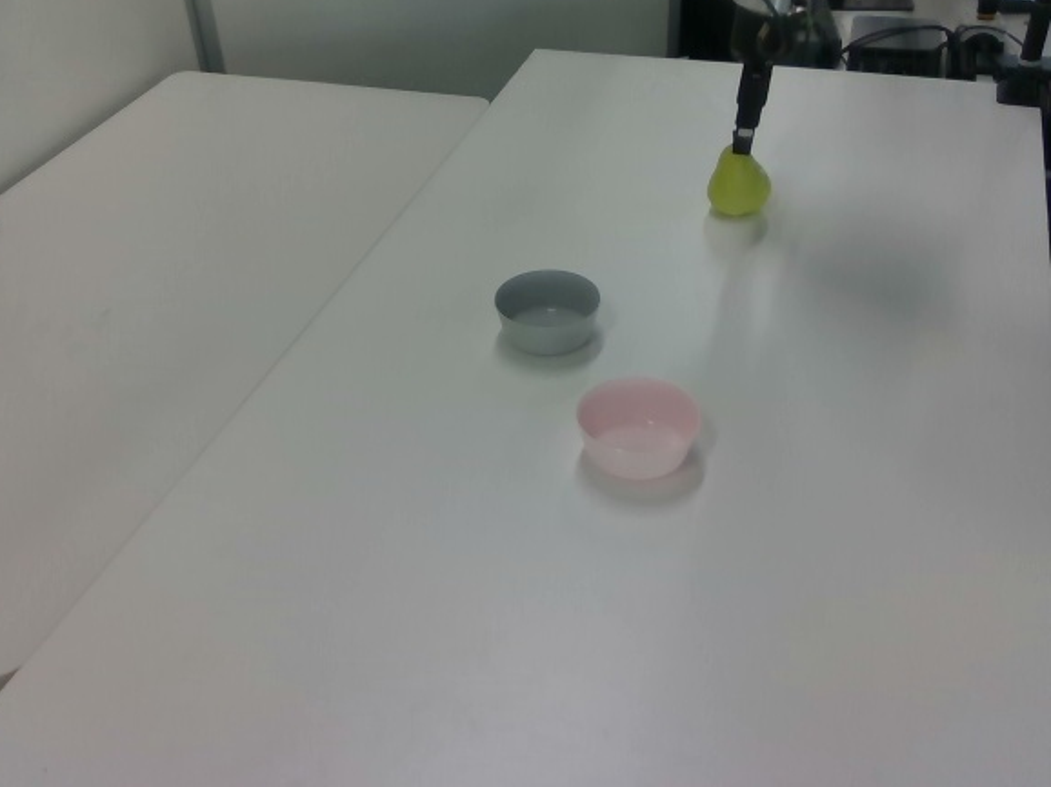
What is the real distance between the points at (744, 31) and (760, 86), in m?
0.068
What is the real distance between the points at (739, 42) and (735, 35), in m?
0.011
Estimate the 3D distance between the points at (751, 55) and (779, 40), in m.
0.034
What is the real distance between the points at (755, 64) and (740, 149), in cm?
10.1
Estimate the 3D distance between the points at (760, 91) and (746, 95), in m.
0.017
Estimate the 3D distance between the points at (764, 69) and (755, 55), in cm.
2.1
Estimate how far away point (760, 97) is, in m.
1.274
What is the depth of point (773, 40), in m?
1.270
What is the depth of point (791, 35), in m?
1.275
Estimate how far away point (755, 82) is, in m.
1.270
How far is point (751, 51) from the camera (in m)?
1.283
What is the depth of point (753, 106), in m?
1.281
